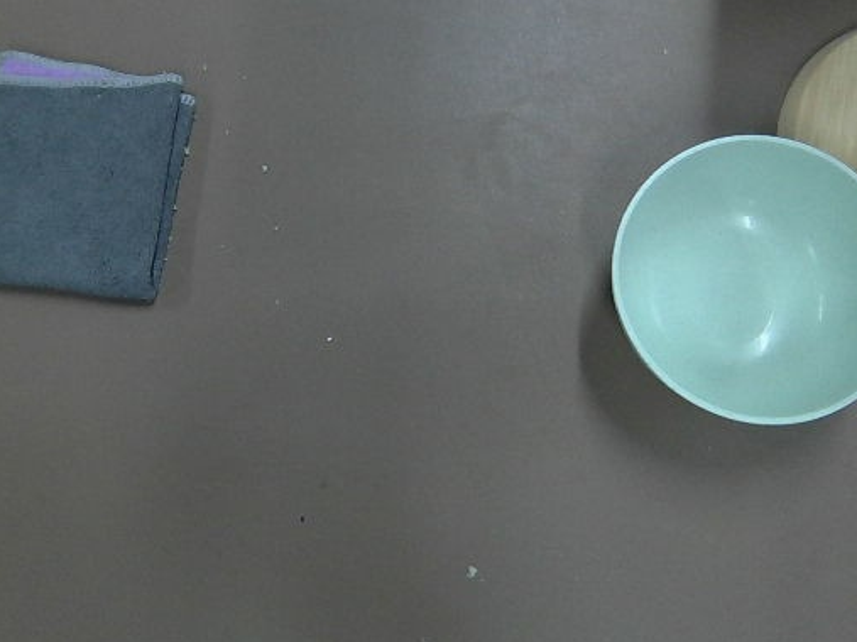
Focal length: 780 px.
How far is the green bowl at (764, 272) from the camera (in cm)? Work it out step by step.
Actual size ≈ 13.3 cm
Edges: (762, 137), (762, 423)
Size in the image = 423 - 137 = 286 px
Depth = focal length × actual size / size in the image = 780 × 13.3 / 286 = 36.3 cm
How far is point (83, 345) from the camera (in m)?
0.416
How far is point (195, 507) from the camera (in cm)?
39.9
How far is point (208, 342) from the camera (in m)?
0.414
